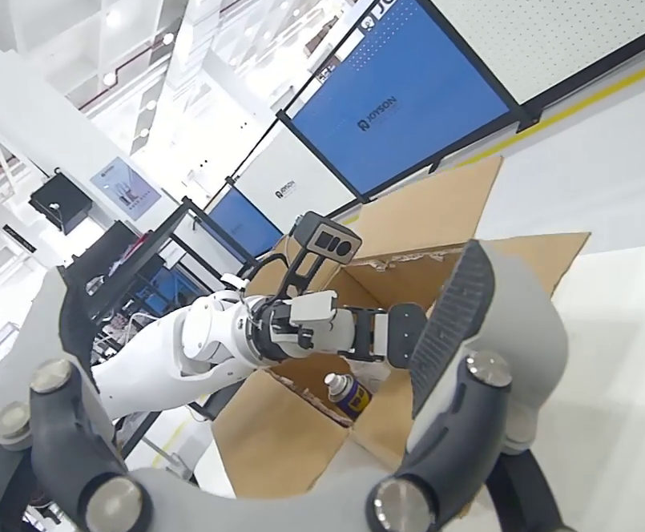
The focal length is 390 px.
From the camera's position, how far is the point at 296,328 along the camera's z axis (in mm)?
356

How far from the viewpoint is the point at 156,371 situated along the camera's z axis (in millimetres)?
456

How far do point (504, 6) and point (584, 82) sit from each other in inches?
24.17

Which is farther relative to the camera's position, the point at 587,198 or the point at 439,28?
the point at 439,28

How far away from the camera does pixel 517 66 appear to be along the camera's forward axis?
7.000 feet

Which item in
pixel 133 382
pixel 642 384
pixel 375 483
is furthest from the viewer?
pixel 133 382

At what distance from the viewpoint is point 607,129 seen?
1.73m

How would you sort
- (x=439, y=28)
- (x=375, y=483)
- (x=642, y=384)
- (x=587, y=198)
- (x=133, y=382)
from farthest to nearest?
(x=439, y=28) → (x=587, y=198) → (x=133, y=382) → (x=642, y=384) → (x=375, y=483)

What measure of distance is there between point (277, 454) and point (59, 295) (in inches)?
14.64

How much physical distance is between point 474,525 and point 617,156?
1.71m

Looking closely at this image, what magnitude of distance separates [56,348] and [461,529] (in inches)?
17.34

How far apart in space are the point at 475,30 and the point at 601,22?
581 mm

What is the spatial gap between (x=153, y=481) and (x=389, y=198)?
0.62 m

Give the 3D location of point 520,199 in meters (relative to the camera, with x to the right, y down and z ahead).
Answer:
(0.928, -0.300, 1.883)

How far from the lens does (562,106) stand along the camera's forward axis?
7.106ft

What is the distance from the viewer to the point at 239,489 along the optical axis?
0.41 m

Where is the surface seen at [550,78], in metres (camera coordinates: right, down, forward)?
(1.272, -1.025, 2.129)

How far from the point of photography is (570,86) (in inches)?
83.60

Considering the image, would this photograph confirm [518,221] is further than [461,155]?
No

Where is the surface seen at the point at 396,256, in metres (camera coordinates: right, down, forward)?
(0.101, -0.009, 0.559)

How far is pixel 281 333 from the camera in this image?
14.30 inches

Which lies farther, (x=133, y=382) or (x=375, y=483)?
(x=133, y=382)

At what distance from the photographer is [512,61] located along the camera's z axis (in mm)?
2120
